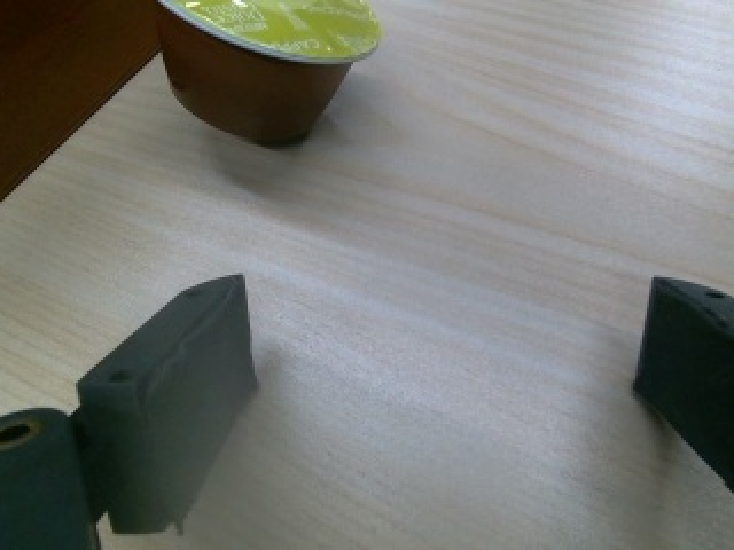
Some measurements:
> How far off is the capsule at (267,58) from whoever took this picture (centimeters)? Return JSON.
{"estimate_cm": 10.2}
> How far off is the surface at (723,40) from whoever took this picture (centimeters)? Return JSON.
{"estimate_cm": 14.6}
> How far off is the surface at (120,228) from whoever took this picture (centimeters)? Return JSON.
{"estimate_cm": 12.5}
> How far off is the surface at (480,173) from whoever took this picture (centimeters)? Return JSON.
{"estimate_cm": 12.7}
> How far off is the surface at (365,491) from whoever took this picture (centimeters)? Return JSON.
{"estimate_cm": 9.4}
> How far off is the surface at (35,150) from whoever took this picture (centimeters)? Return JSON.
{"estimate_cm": 13.4}
